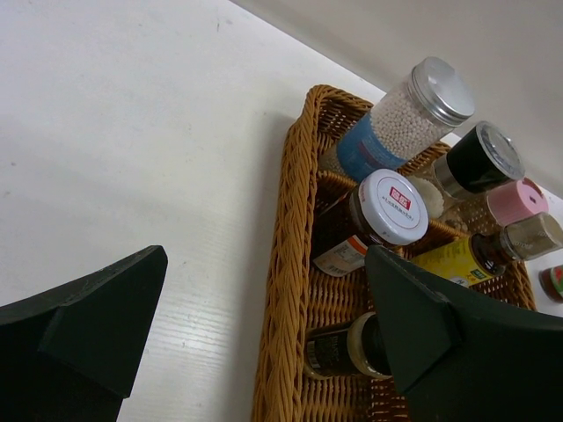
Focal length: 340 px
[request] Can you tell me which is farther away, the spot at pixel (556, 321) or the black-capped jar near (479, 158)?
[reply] The black-capped jar near (479, 158).
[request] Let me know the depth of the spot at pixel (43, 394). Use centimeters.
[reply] 7.6 cm.
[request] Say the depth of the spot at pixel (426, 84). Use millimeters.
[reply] 254 mm.
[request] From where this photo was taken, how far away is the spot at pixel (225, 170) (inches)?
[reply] 12.9 in.
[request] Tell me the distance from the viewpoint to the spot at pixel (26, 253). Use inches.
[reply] 8.8 in.
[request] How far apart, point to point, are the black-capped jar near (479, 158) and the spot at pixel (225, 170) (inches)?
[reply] 8.9 in.
